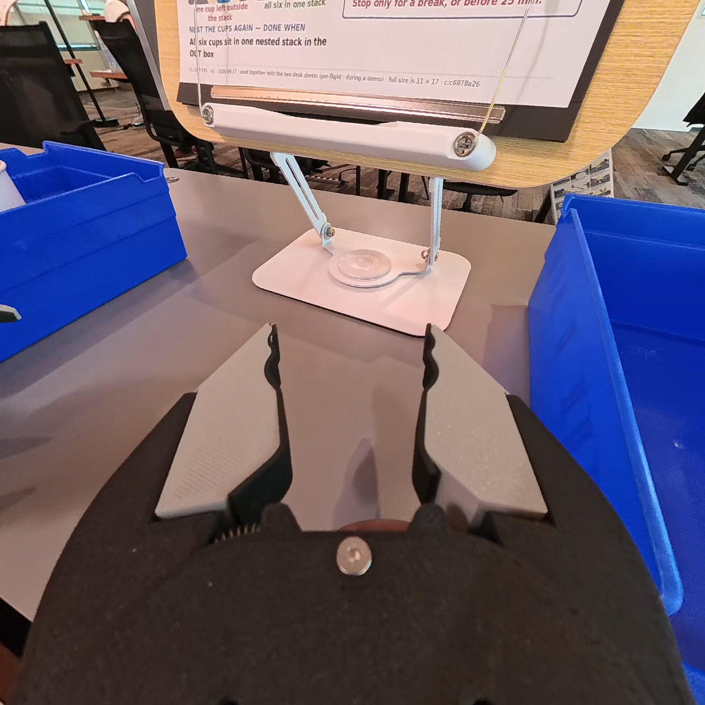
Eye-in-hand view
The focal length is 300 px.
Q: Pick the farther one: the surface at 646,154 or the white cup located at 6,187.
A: It's the surface at 646,154.
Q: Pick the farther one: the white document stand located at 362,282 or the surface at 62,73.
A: It's the surface at 62,73.
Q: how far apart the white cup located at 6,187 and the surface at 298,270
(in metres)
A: Approximately 0.264 metres.
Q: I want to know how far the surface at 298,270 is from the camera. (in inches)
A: Approximately 13.7 inches.
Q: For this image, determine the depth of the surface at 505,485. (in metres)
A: I'd say 0.065 metres.
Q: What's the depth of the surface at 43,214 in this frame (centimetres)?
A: It's 23.5 centimetres away.
